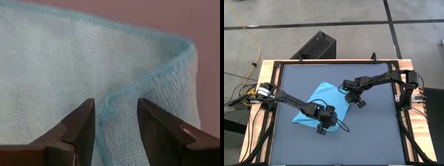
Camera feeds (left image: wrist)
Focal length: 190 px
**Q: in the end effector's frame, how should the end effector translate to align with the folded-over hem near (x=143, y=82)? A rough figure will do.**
2 cm right / 1 cm up

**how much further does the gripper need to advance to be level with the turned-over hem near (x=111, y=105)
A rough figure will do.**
1 cm

